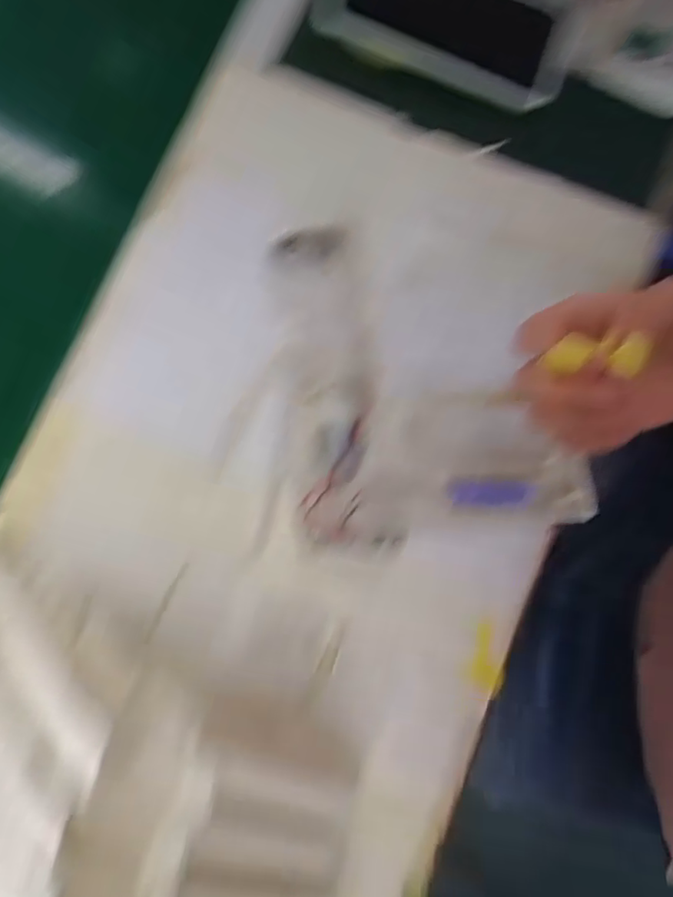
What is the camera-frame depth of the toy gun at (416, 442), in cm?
39.3
